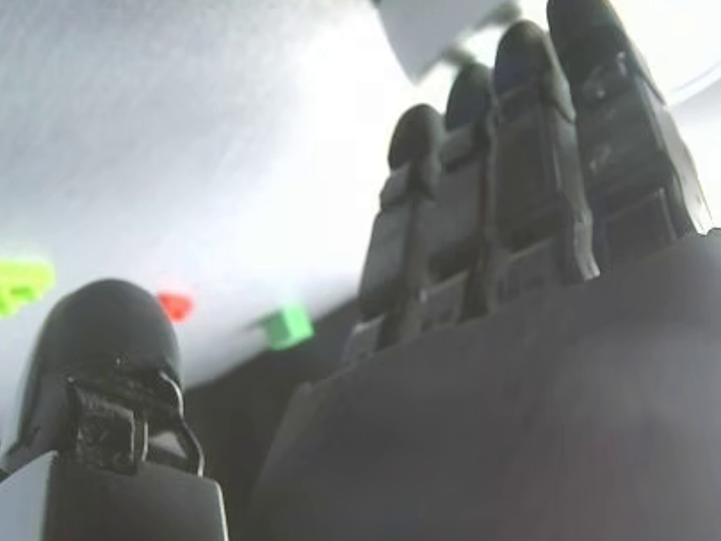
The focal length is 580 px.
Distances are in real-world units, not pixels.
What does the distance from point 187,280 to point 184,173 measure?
0.129 meters

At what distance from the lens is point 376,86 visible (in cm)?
21.5

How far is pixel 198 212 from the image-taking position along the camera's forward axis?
0.262 meters

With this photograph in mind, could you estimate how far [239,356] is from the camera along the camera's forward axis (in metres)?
0.644

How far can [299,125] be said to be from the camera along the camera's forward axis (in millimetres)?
223

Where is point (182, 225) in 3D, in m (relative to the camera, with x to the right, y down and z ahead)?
(-0.080, -0.021, 0.269)

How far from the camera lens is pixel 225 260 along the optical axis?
0.337 meters

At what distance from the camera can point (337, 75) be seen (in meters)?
0.199

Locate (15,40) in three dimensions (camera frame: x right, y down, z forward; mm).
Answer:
(-80, -54, 138)

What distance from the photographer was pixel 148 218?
0.251 m

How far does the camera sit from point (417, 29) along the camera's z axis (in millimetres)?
155

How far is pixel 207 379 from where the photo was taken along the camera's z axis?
0.698 metres

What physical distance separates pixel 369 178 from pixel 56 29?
18.0cm

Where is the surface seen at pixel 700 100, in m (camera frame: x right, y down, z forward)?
(0.248, -0.124, 0.392)
